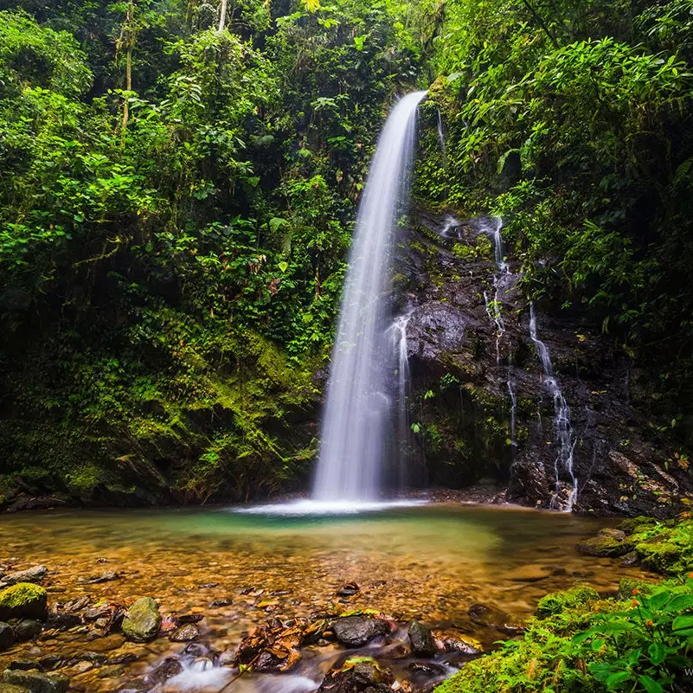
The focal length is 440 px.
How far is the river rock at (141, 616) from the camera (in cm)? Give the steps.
Edges: (143, 596), (143, 642)
True size ≈ 33.3 cm
Size in the image = 642 - 596 = 46 px
Depth = focal length × true size / size in the image = 440 × 33.3 / 46 = 318.5 cm
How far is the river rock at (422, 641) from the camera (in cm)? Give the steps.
Edges: (418, 622), (419, 657)
True size ≈ 23.9 cm
Size in the image = √((419 - 418)² + (657 - 622)²) = 35 px
Depth = focal length × true size / size in the image = 440 × 23.9 / 35 = 300.5 cm
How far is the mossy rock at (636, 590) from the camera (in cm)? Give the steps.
Edges: (616, 596), (656, 580)
True size ≈ 32.5 cm
Size in the image = √((656 - 616)² + (596 - 580)²) = 43 px
Depth = focal length × true size / size in the image = 440 × 32.5 / 43 = 332.6 cm
